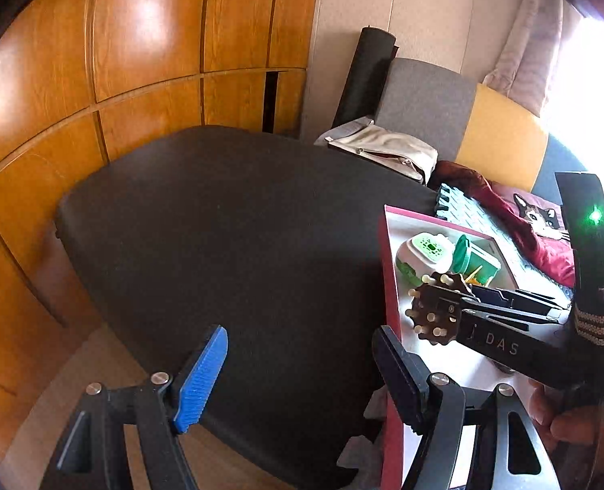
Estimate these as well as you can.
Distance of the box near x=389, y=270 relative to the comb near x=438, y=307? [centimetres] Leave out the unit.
6.5
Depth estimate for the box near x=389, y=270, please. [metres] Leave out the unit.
0.223
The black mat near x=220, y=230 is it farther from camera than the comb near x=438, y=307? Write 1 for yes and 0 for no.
1
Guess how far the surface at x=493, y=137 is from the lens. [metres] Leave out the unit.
0.705
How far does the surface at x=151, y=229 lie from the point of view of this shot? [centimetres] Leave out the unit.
30.0
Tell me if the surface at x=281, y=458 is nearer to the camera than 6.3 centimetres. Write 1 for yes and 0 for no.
0
